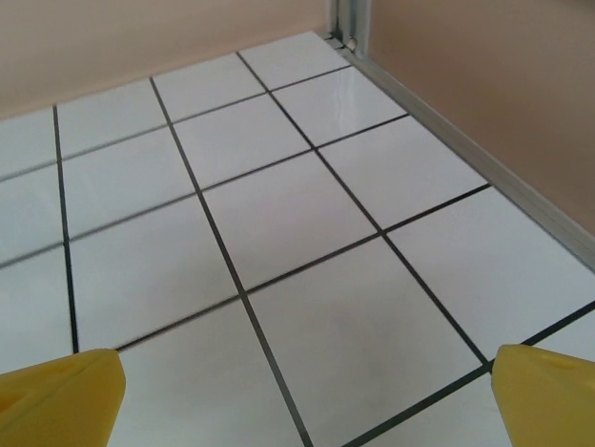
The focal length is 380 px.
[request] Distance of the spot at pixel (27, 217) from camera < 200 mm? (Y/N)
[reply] N
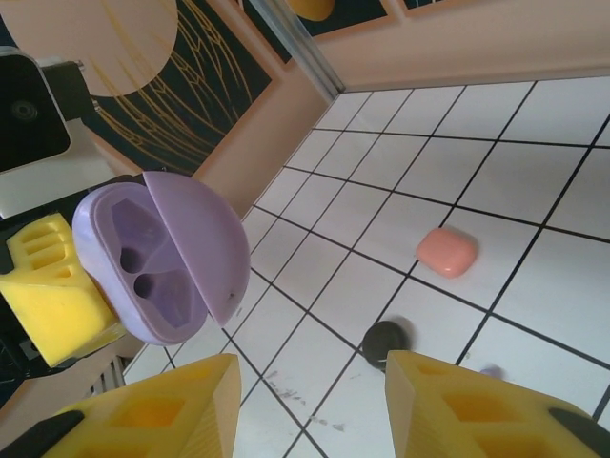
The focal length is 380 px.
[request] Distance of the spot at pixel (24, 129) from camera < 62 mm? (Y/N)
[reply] N
